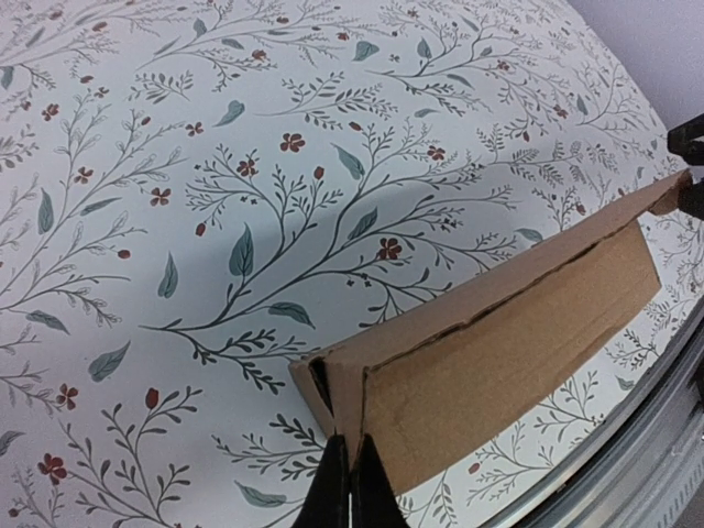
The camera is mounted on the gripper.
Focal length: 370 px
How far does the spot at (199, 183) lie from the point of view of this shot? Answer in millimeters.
It's about 218 millimeters away.
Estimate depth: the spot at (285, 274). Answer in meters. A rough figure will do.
0.21 meters.
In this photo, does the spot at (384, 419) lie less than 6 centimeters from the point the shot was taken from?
No
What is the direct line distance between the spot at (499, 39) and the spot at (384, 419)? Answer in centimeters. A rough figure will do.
I get 41 centimeters.
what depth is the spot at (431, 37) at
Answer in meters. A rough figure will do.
Close to 0.31 meters.
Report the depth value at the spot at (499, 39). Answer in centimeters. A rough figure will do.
35 centimeters.
